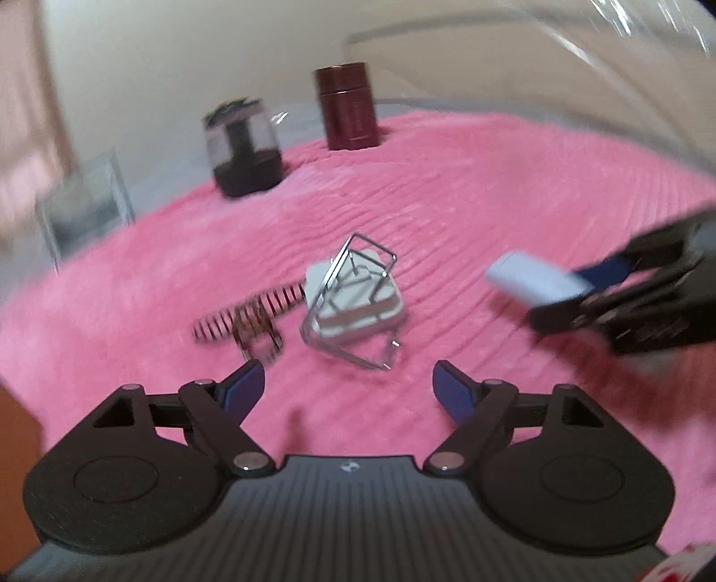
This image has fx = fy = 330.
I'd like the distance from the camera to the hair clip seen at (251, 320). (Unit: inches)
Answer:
9.5 inches
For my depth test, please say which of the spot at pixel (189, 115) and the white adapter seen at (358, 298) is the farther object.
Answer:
the spot at pixel (189, 115)
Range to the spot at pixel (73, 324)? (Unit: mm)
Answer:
289 millimeters
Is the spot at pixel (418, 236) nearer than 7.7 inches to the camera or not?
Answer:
no
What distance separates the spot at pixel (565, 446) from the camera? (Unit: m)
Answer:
0.055 meters
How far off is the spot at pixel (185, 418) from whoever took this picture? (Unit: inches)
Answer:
3.2 inches
